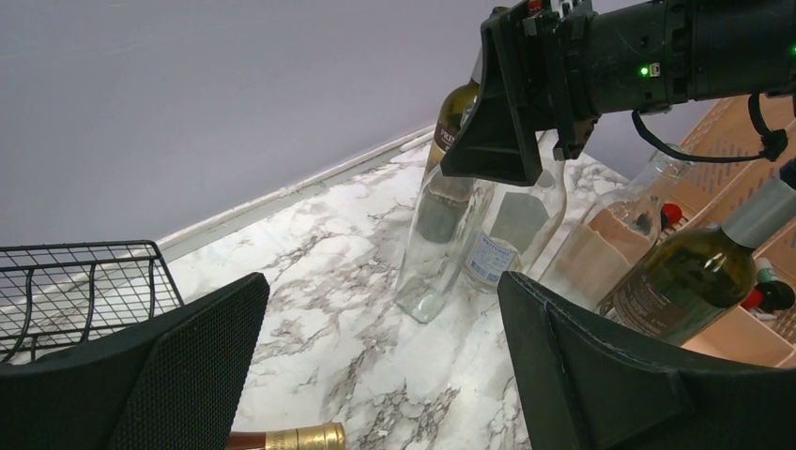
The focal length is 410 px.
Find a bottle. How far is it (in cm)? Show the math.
Position in the image: (689, 281)
Edges: (692, 230), (742, 300)
Size in pixels = √((742 − 692)² + (300 − 230)²) = 86 px
Real size ≈ 6.5 cm
Depth = focal length × real size ÷ size in pixels = 410 × 6.5 ÷ 86 = 31.0 cm
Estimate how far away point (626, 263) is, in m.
0.38
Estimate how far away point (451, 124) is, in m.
0.44
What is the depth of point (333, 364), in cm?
42.1
